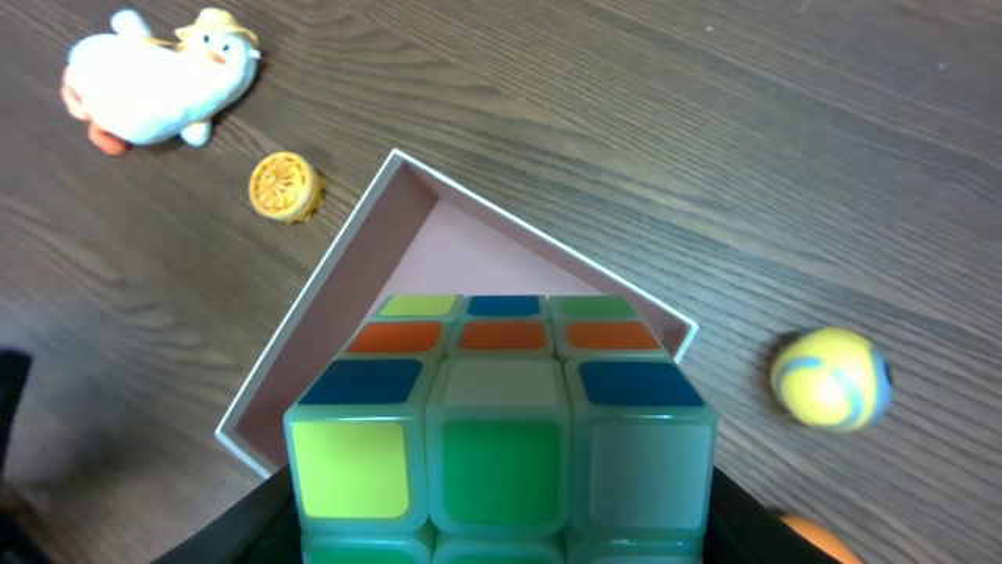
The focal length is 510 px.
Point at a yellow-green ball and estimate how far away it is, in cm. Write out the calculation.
Pixel: (830, 376)
Edge pixels: (796, 417), (870, 343)
Size in pixels = √((870 - 796)² + (417 - 343)²) = 105 px
Actual size ≈ 5.5 cm
Distance = focal length · actual size / size in pixels = 510 · 5.5 / 105 = 26.7 cm
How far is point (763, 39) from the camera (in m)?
0.353
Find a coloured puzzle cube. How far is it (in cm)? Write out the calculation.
Pixel: (645, 420)
Edge pixels: (572, 448), (711, 448)
Size in pixels = 711 - 572 = 139 px
Actual size ≈ 1.7 cm
Distance = focal length · actual size / size in pixels = 510 · 1.7 / 139 = 6.2 cm
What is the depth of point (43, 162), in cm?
45.2
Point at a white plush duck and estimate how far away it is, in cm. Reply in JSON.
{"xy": [147, 86], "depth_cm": 37.2}
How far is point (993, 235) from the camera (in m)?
0.310
